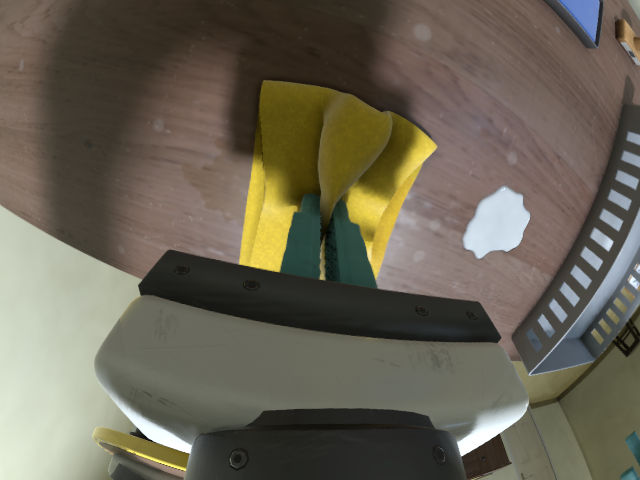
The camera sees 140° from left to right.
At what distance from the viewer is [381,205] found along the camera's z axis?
0.176 m

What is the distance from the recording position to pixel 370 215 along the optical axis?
18.5 cm

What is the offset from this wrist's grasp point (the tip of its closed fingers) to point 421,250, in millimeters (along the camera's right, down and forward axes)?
(82, 29, 20)

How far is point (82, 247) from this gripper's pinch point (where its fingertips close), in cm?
26.6

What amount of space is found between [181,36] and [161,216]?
0.142 metres

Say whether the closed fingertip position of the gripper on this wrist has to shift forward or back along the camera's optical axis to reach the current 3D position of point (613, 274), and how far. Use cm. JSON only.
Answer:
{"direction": "forward", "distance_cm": 4.1}

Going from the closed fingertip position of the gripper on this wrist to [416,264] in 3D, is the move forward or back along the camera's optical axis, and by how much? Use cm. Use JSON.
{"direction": "forward", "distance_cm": 2.7}

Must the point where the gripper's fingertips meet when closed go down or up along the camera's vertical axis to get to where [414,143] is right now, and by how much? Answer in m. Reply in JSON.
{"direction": "up", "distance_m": 0.041}

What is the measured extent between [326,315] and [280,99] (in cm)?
13.1

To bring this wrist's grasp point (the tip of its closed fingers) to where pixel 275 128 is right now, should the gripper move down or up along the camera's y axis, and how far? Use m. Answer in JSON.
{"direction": "up", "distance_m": 0.050}

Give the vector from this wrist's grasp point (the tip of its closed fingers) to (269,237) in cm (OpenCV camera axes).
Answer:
(-3.9, 1.8, 0.7)

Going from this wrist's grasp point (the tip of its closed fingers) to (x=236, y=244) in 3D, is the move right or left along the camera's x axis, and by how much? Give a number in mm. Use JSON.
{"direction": "left", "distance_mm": 68}

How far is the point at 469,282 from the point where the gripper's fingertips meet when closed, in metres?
0.160

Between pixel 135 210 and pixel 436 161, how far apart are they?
9.66 inches

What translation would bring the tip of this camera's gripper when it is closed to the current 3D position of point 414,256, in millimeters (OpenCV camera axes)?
(77, 34, 23)

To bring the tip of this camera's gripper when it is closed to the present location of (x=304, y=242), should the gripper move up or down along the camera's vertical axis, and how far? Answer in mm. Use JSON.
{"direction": "down", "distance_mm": 21}

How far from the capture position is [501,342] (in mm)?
275

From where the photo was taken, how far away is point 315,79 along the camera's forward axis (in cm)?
14.4

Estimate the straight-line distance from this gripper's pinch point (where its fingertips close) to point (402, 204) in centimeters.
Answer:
6.0

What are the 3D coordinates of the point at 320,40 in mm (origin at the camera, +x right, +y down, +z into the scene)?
(0, -125, 131)
